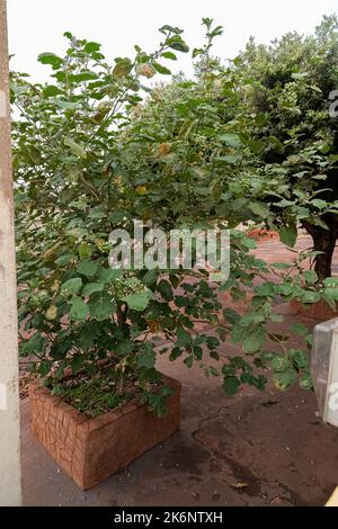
| the square planter at [99, 433] longest dimension | 2.8 ft |
